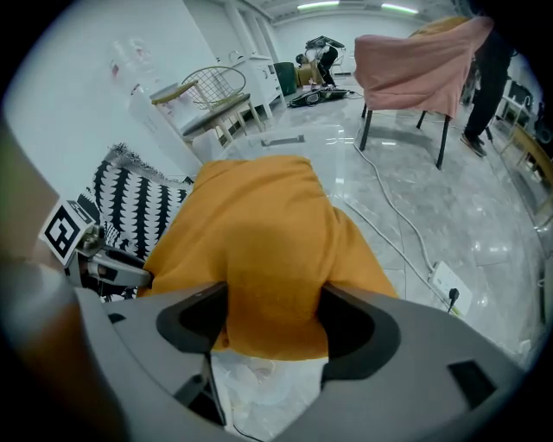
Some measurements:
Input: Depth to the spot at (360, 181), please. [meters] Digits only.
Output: 0.540
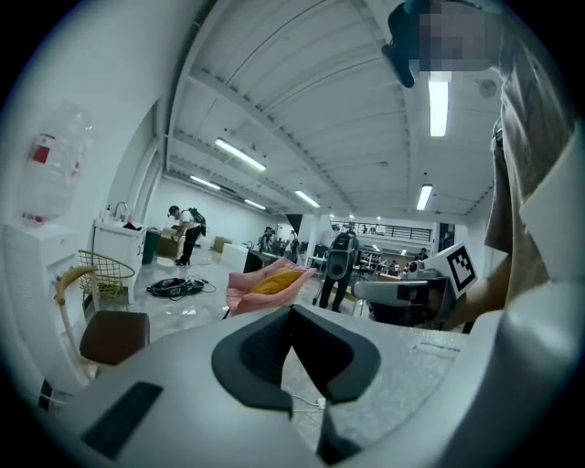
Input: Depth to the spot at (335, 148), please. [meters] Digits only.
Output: 2.385
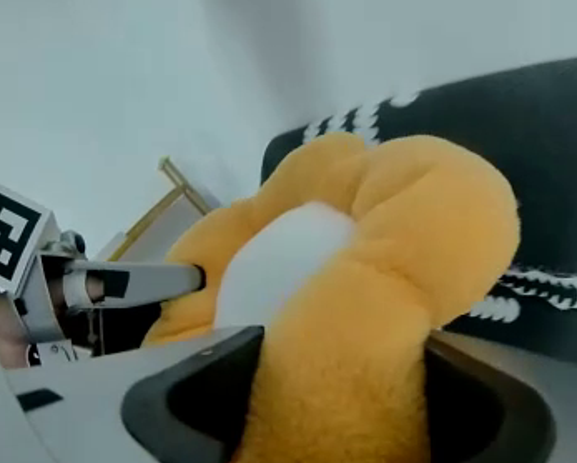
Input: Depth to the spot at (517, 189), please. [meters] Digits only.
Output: 0.225
